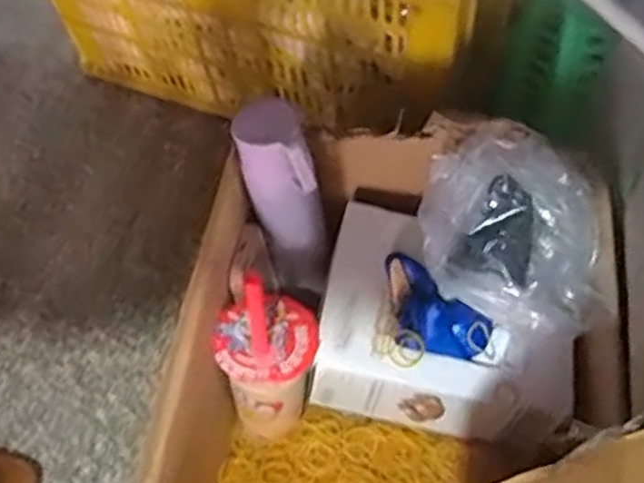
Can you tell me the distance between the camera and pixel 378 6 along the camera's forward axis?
0.718 metres

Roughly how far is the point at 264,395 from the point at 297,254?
0.562ft

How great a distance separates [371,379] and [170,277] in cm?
34.6

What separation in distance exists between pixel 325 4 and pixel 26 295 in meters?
0.492

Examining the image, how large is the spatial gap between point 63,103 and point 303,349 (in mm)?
621

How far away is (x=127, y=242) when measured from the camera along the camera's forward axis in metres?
0.884

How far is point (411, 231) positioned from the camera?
655mm

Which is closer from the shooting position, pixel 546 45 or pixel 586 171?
pixel 586 171

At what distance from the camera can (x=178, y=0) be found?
32.54 inches

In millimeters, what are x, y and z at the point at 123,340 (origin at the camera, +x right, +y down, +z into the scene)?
(-228, 113, 806)

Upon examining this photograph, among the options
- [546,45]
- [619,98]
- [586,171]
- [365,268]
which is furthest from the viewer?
[546,45]

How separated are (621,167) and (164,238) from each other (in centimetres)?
54.9

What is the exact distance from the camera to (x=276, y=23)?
78.9cm

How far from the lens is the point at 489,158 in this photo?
1.927 feet

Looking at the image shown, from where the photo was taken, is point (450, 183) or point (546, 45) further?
point (546, 45)

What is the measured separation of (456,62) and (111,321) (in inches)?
22.08

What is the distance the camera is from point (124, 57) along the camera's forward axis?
0.989m

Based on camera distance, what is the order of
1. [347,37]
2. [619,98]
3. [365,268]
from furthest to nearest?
[347,37]
[365,268]
[619,98]

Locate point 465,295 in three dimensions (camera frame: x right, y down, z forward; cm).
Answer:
(12.7, 4.8, 61.9)

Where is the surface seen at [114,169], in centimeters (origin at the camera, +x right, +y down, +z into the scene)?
(-27.8, -9.7, 94.4)

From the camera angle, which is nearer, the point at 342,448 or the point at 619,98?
the point at 619,98

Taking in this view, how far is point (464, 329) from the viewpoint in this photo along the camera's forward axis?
613mm

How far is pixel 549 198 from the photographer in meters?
0.561
